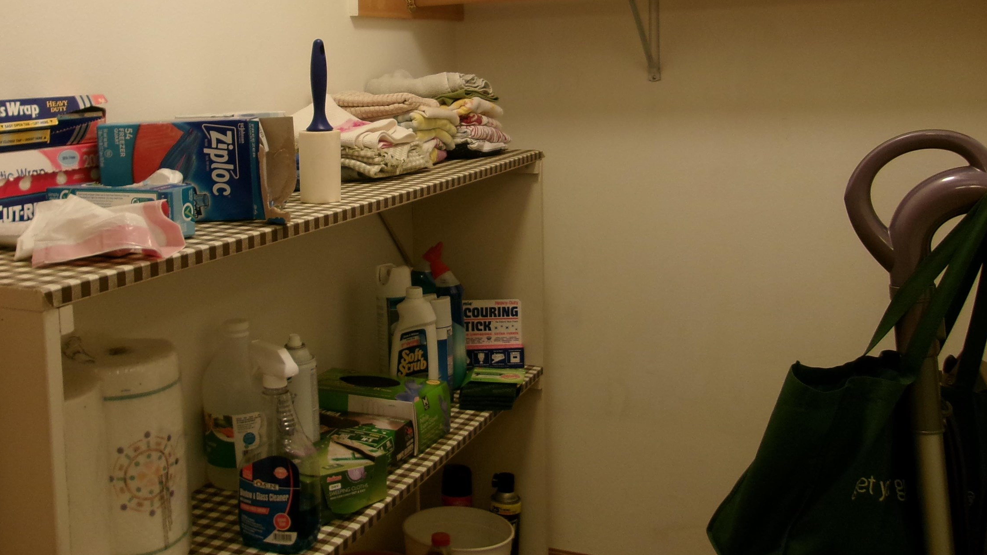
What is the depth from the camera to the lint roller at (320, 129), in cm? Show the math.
Opposite edges: (319, 39), (319, 203)
True span across the line of sight ≈ 23.4 cm
Apparent span = 203 − 39 = 164 px
Focal length ≈ 1060 px
Distance = focal length × true span ÷ apparent span = 1060 × 23.4 ÷ 164 = 151.2 cm
